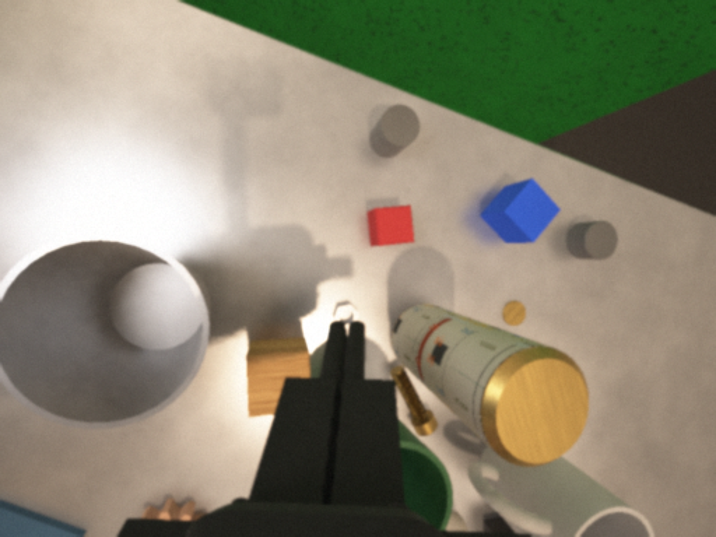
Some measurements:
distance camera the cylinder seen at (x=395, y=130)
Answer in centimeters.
23.7 centimeters

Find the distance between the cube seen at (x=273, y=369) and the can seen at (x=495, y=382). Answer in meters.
0.132 meters

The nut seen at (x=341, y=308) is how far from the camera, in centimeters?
26.0 centimeters

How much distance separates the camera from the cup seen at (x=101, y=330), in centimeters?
22.1 centimeters

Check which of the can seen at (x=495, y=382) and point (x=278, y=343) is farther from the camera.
Point (x=278, y=343)

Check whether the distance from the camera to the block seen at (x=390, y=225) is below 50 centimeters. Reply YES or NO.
YES

